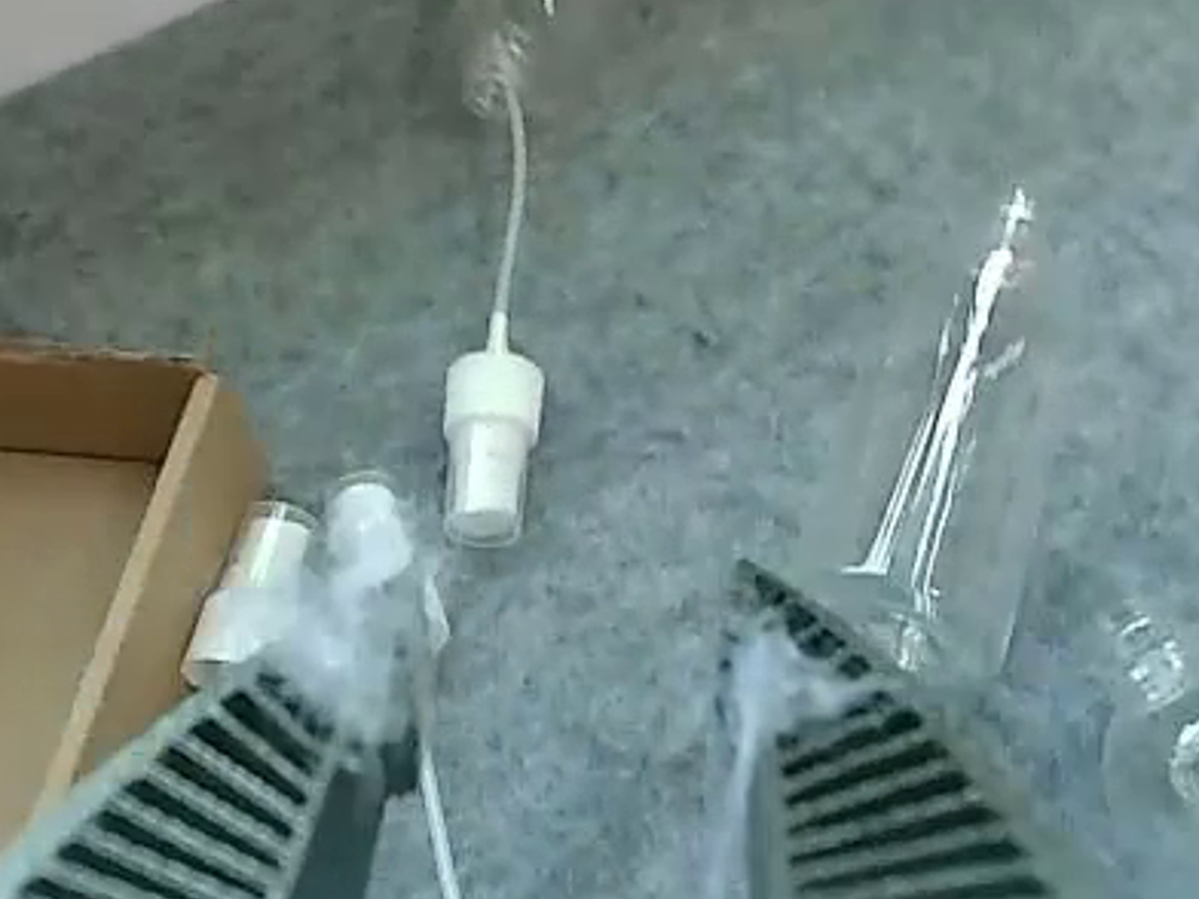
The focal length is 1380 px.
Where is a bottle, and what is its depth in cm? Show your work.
Position in the image: (925, 530)
Edges: (857, 404), (1046, 453)
Size in the image = √((1046 − 857)² + (453 − 404)²) = 195 px
Physical size ≈ 4.1 cm
Distance = focal length × physical size / size in the image = 1380 × 4.1 / 195 = 29.0 cm
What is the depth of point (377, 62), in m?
0.420
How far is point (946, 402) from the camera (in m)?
0.309
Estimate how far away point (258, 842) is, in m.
0.097
